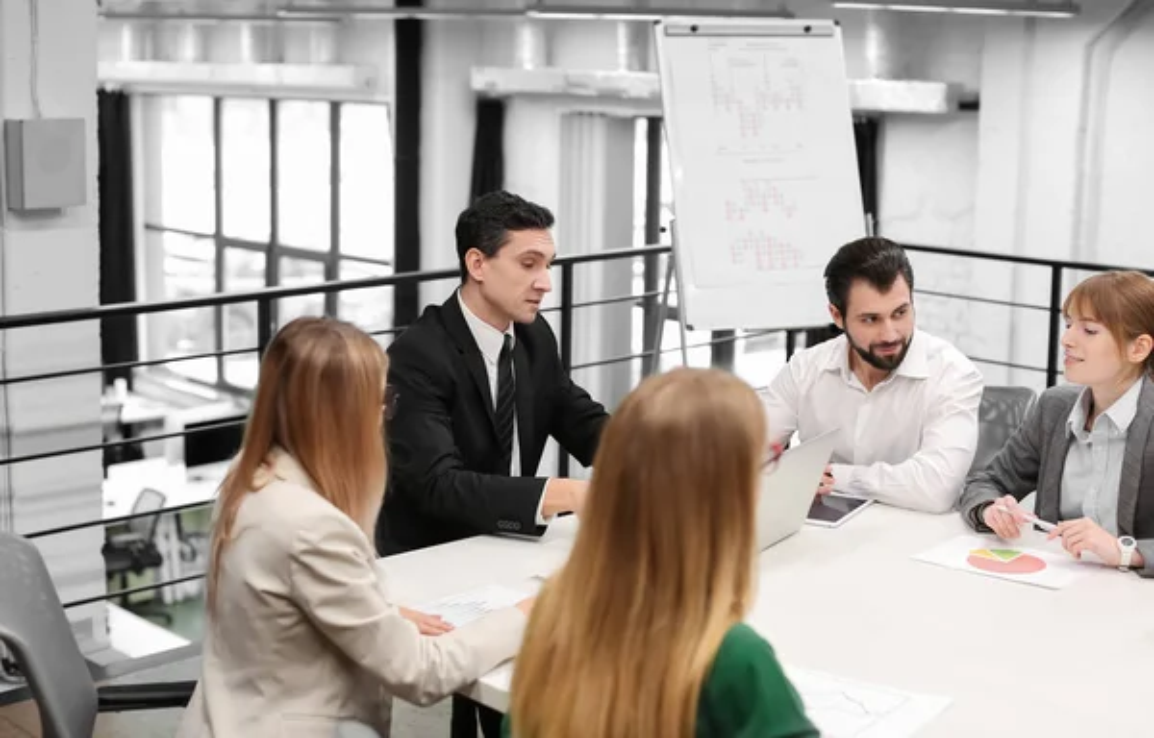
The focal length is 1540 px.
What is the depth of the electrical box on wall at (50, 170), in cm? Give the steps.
Edges: (45, 118), (45, 211)
True size ≈ 29.3 cm
Size in the image = 211 − 118 = 93 px
Distance from the camera = focal length × true size / size in the image = 1540 × 29.3 / 93 = 485.2 cm
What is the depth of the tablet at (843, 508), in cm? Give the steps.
Edges: (815, 495), (872, 503)
True size ≈ 10.7 cm
Size in the image = √((872 − 815)² + (503 − 495)²) = 58 px
Distance from the camera = focal length × true size / size in the image = 1540 × 10.7 / 58 = 284.1 cm
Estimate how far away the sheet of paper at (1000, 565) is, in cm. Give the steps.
Edges: (931, 548), (1077, 577)
True size ≈ 25.1 cm
Size in the image = √((1077 − 931)² + (577 − 548)²) = 149 px
Distance from the camera = focal length × true size / size in the image = 1540 × 25.1 / 149 = 259.4 cm
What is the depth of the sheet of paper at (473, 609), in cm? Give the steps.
Edges: (416, 606), (531, 592)
True size ≈ 17.3 cm
Size in the image = √((531 − 416)² + (606 − 592)²) = 116 px
Distance from the camera = focal length × true size / size in the image = 1540 × 17.3 / 116 = 229.7 cm
